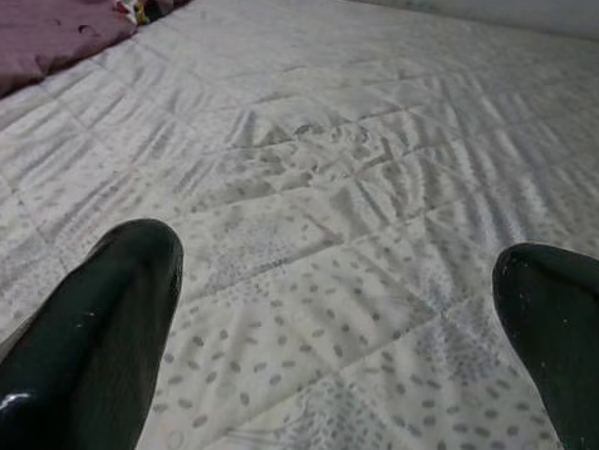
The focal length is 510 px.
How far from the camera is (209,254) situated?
1.274 feet

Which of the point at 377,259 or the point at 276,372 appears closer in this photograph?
the point at 276,372

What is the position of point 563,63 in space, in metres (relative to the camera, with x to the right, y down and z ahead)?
(0.535, -0.327, 1.019)

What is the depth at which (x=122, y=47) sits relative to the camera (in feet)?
2.54

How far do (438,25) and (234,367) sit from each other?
106.2 cm

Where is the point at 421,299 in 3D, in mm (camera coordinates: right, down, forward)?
(88, 54, 368)

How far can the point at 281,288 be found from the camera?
36.4cm

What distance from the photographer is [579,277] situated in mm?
77

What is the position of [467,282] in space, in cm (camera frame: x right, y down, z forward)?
(13.0, 4.4, 39.1)

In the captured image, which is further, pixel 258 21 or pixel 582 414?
pixel 258 21

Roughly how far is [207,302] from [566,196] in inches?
15.82

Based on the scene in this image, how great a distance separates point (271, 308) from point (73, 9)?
71.0 cm

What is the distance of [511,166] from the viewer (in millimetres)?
577

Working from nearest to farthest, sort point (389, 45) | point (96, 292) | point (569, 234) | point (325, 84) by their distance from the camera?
point (96, 292)
point (569, 234)
point (325, 84)
point (389, 45)

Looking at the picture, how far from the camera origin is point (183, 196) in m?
0.45

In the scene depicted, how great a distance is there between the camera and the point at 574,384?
0.08 m

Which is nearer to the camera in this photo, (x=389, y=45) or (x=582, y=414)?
(x=582, y=414)

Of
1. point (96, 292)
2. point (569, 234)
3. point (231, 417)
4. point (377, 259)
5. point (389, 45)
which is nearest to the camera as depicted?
point (96, 292)

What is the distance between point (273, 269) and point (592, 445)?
31.4 cm

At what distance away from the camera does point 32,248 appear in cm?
37.5

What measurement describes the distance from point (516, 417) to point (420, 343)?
0.232 feet

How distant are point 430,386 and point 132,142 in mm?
382

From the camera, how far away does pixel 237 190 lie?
47.1 cm
